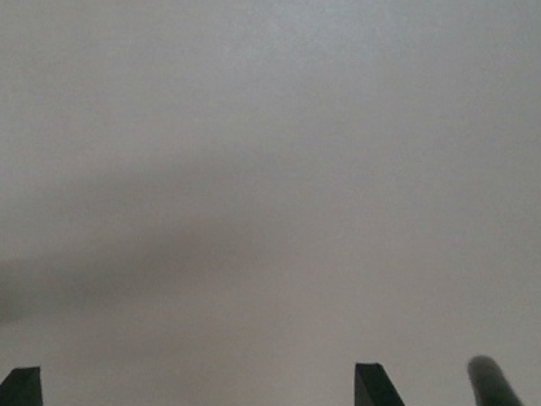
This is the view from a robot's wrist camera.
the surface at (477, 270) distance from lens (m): 0.659
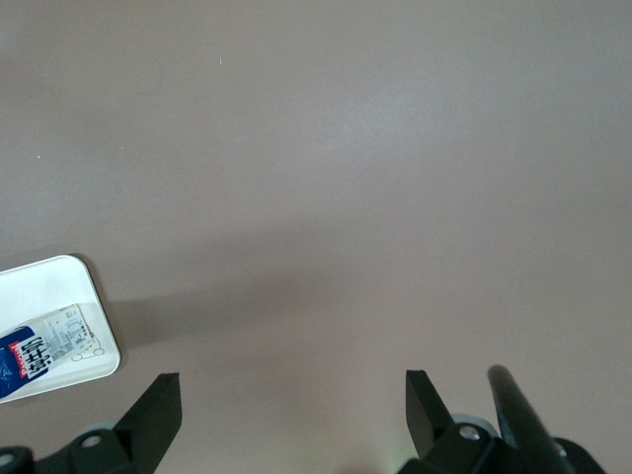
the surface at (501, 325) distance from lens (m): 0.643
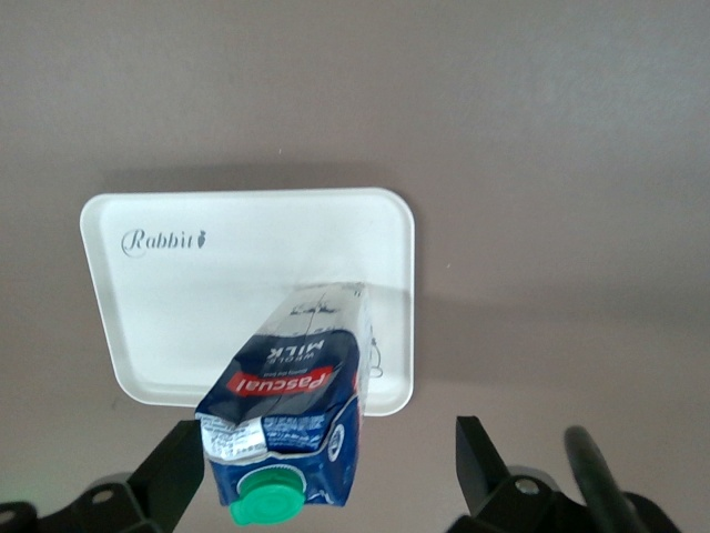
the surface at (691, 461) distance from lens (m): 0.405
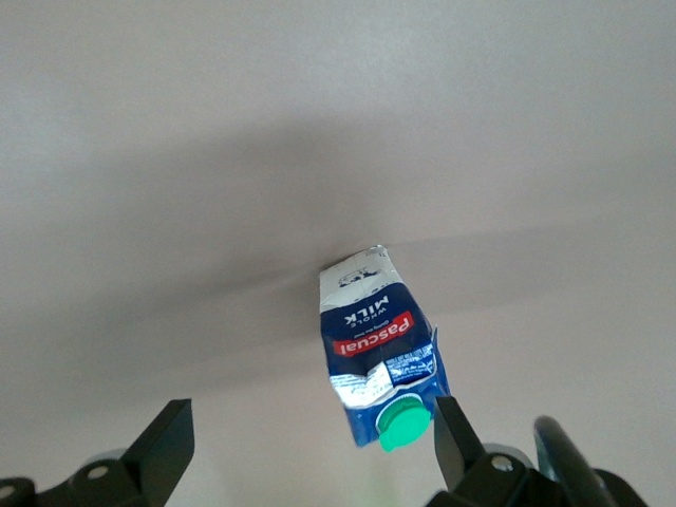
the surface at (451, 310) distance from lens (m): 0.454
